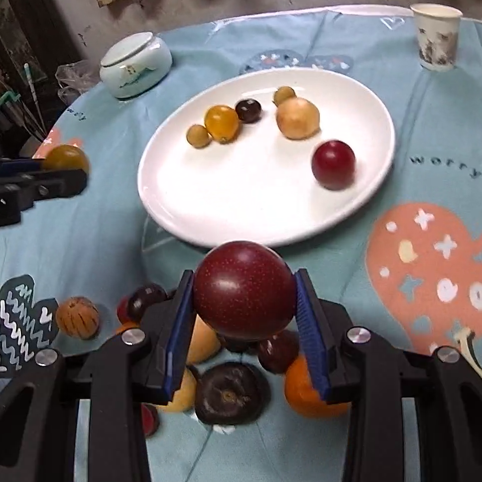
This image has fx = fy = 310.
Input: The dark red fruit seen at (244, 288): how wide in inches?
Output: Approx. 1.4 inches
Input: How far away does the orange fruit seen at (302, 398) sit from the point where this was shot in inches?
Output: Approx. 5.7 inches
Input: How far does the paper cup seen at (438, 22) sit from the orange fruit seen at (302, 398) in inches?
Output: Approx. 16.0 inches
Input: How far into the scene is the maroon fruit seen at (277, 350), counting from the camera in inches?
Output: Approx. 6.9 inches
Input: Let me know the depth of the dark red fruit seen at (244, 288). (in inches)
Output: Approx. 3.8 inches
